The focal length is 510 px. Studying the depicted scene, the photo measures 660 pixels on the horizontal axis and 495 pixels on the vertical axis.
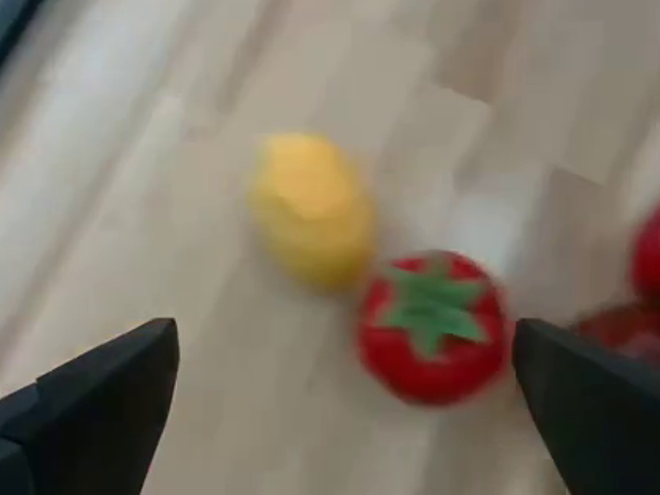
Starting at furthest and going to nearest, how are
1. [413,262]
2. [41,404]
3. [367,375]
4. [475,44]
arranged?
1. [475,44]
2. [367,375]
3. [413,262]
4. [41,404]

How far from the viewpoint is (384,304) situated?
21.5cm

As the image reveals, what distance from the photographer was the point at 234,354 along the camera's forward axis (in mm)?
273

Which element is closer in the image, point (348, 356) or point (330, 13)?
point (348, 356)

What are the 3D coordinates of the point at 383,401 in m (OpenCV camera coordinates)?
(0.028, 0.081, 0.266)

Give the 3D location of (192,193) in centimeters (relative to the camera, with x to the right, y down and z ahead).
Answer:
(-8.0, -3.1, 29.1)

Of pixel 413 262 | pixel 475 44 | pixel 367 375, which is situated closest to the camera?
pixel 413 262

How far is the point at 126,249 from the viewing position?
28.6 cm

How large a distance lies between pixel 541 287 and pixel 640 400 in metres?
0.212

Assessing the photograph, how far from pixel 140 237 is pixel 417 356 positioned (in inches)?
6.82

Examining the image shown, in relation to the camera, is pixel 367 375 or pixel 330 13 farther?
pixel 330 13

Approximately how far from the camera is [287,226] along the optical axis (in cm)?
23.6

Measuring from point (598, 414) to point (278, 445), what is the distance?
0.208 m

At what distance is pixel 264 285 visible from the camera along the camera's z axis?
0.918 ft

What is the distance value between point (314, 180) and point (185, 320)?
0.110 metres

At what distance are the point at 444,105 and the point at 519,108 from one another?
0.139 ft

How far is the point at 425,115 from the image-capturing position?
296 mm

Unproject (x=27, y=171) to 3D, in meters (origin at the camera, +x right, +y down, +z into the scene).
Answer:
(-0.183, -0.046, 0.297)

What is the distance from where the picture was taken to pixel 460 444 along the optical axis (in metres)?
0.260

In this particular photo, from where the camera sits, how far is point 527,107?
0.295m

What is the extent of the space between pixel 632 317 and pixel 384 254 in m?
0.119

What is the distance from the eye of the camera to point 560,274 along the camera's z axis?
276mm

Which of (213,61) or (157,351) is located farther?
(213,61)
